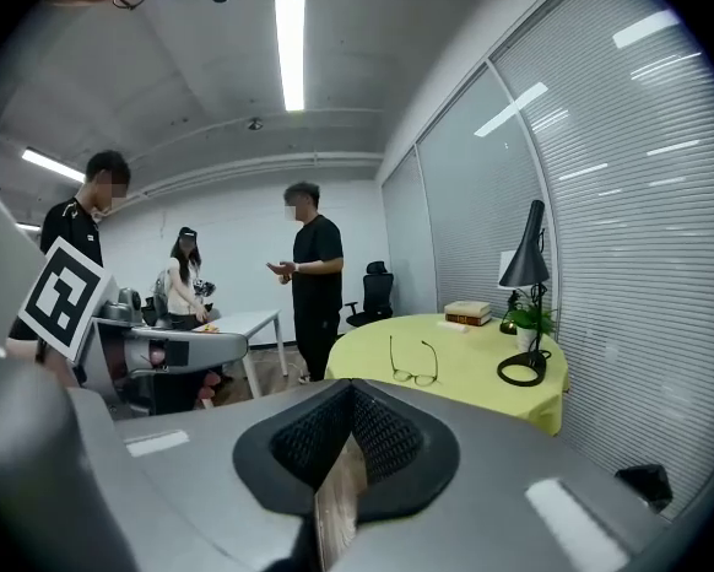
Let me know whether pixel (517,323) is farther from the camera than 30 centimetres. yes
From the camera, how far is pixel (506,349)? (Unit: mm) 594 millimetres
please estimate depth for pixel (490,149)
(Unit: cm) 90.0 centimetres
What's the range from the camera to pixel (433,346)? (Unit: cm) 74.5 centimetres
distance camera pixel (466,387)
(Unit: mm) 441 millimetres
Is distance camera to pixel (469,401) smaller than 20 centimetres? no
